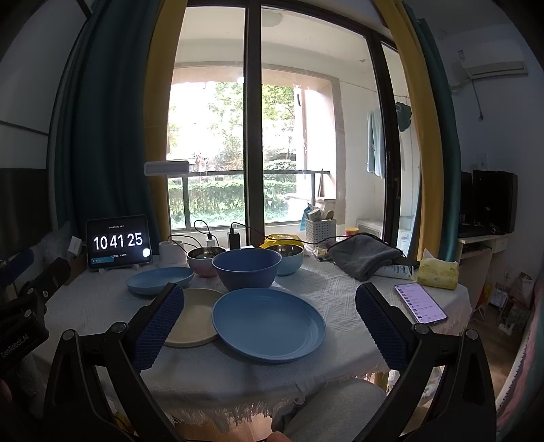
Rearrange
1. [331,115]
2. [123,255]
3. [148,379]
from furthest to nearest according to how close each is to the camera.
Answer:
[331,115], [123,255], [148,379]

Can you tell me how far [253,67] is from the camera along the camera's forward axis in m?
0.756

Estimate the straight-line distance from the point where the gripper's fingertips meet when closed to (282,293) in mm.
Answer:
299

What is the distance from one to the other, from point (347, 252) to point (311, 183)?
1906 mm

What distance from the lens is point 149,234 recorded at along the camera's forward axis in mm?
677

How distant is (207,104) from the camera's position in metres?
1.208

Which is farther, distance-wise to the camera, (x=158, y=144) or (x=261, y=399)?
(x=158, y=144)

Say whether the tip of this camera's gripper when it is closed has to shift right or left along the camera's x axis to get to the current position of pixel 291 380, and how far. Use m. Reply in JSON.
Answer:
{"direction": "right", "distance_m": 0.031}

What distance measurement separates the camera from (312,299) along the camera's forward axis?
1.463 feet

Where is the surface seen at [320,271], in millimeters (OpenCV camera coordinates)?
(150, 145, 587)

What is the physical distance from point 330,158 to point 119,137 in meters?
2.241

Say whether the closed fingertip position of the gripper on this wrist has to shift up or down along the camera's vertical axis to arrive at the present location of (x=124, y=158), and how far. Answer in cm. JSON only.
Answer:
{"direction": "up", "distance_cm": 26.0}

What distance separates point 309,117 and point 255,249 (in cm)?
210.7

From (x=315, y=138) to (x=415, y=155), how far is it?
1.156m

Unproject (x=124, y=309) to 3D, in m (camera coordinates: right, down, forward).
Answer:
(-0.330, 0.199, 0.364)

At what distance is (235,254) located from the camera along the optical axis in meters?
0.556

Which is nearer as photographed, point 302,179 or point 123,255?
point 123,255

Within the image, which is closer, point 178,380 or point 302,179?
point 178,380

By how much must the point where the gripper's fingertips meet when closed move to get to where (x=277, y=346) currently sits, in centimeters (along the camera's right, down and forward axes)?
(1.3, 16.2, 16.4)

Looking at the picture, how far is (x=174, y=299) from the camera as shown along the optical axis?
0.310ft

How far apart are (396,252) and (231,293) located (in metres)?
0.455

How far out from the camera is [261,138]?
0.829 meters

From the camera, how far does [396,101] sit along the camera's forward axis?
1.698m

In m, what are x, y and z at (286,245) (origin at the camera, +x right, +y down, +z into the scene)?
(0.054, 0.074, 0.644)

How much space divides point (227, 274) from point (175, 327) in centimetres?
15.7

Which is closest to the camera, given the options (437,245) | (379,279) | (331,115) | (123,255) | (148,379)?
(148,379)

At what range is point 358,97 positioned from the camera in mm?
2056
